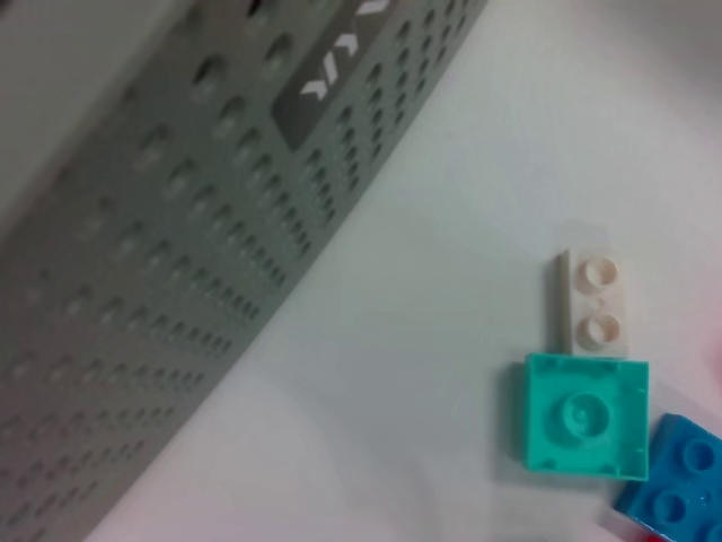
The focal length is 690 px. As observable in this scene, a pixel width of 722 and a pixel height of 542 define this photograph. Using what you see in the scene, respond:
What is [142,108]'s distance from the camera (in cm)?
7.0

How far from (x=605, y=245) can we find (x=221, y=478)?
0.431 feet

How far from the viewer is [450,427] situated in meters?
0.199

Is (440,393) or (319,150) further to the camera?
(440,393)

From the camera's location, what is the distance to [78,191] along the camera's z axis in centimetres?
7.0

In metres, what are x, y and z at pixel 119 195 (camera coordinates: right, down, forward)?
(-0.026, -0.009, 0.078)

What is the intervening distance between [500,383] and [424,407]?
23mm

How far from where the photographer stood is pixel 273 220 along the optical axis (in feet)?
0.433

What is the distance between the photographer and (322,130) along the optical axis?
123 mm

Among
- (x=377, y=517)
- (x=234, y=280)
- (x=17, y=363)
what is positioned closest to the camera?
(x=17, y=363)

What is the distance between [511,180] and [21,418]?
0.156 m

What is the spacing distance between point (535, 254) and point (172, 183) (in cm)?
14.2

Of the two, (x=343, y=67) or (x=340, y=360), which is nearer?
(x=343, y=67)

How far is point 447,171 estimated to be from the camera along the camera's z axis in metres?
0.211

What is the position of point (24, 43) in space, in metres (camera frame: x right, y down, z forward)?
(-0.024, -0.017, 0.052)

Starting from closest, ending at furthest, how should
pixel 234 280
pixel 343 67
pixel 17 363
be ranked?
pixel 17 363, pixel 343 67, pixel 234 280

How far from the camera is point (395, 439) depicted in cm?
19.9

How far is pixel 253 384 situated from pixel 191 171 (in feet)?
0.400

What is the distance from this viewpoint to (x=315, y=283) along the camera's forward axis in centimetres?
20.6

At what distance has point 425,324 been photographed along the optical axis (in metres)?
0.204

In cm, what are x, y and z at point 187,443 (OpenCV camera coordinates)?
(-4.8, 4.8, 20.0)

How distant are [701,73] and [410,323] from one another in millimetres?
118

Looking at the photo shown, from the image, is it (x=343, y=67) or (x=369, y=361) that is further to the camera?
(x=369, y=361)
